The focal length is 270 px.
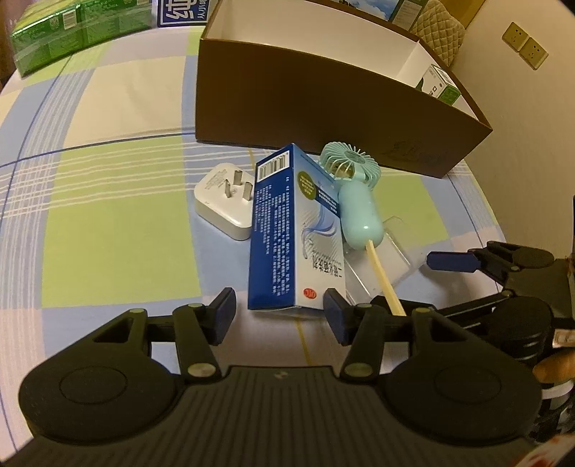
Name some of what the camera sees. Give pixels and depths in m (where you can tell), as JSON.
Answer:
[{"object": "clear plastic case", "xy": [395, 252]}, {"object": "checked tablecloth", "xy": [108, 223], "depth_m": 0.201}, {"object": "white plug adapter", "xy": [226, 205], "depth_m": 0.208}, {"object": "blue box", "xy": [288, 234], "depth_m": 0.164}]

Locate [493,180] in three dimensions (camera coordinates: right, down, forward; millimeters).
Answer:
(729, -168, 698)

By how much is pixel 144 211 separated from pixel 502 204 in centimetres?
99.1

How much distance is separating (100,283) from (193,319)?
0.144 m

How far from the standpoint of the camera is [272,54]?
0.577ft

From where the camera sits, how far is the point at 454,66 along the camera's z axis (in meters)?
0.706

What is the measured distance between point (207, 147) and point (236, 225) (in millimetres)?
108

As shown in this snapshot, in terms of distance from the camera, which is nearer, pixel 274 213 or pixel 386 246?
pixel 274 213

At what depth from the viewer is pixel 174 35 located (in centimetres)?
34.9

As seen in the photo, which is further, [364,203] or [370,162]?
[370,162]

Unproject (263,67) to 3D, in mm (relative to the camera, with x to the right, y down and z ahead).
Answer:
(-15, -129, 187)

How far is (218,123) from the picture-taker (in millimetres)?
241

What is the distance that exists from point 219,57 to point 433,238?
0.295m

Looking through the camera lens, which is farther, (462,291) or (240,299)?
(462,291)

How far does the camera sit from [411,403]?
0.147 ft

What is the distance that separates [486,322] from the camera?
110 millimetres

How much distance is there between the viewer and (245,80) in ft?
0.647

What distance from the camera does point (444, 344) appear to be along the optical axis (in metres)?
0.063
